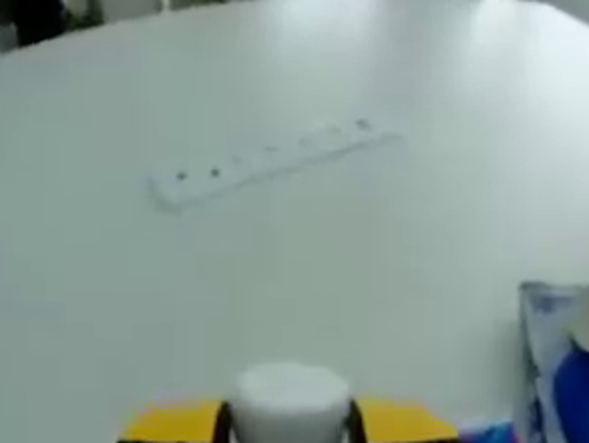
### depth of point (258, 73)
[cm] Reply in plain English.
In this image, the depth of point (258, 73) is roughly 59.4 cm.

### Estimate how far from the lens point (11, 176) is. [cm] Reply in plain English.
Looking through the camera, point (11, 176) is about 39.2 cm away.

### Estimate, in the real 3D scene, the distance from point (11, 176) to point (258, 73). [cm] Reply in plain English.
Straight-line distance, point (11, 176) to point (258, 73): 36.6 cm.

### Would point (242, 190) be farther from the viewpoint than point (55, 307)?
Yes

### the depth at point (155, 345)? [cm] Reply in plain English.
The depth of point (155, 345) is 27.3 cm.

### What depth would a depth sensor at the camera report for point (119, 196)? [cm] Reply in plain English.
The scene depth at point (119, 196) is 38.1 cm.

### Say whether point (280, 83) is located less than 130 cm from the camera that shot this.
Yes

